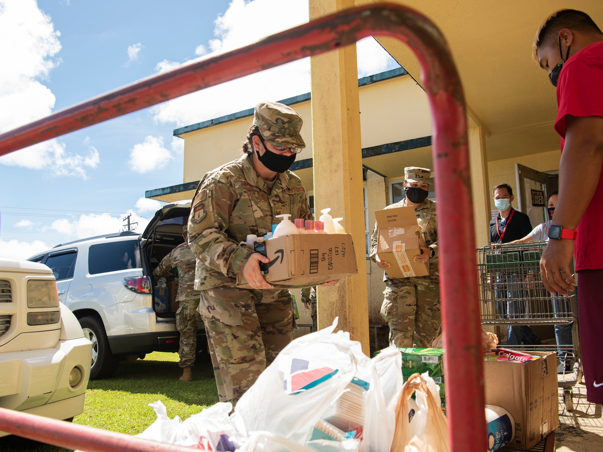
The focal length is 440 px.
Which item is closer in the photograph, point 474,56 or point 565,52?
point 565,52

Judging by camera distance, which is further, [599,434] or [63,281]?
[63,281]

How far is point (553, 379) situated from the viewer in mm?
2683

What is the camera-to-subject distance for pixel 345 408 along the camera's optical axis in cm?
141

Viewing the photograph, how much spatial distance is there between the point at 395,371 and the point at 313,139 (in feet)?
7.29

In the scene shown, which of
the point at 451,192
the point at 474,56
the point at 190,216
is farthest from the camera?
the point at 474,56

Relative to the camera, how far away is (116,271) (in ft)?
19.5

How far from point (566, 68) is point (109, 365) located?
19.2ft

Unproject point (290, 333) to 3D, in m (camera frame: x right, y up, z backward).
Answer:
(-0.07, -0.67, -2.74)

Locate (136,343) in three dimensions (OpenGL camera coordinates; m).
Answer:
(-2.07, -1.48, -5.53)

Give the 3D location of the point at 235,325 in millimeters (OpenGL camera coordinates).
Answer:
(-358, -538, -2402)

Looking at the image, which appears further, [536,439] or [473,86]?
[473,86]

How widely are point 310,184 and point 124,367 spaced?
5.12 metres

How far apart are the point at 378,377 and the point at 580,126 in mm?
1239

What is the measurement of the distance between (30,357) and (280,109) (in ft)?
7.17

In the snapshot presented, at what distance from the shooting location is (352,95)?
341 centimetres

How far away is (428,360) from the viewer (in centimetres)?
207

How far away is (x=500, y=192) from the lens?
6075 millimetres

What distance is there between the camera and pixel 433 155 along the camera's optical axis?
66 centimetres

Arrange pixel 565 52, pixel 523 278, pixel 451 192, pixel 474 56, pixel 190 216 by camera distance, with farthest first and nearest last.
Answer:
1. pixel 474 56
2. pixel 523 278
3. pixel 190 216
4. pixel 565 52
5. pixel 451 192

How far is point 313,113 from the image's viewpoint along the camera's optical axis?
11.3 feet

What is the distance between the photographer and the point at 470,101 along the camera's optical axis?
643 centimetres

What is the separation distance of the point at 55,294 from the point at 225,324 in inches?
62.1
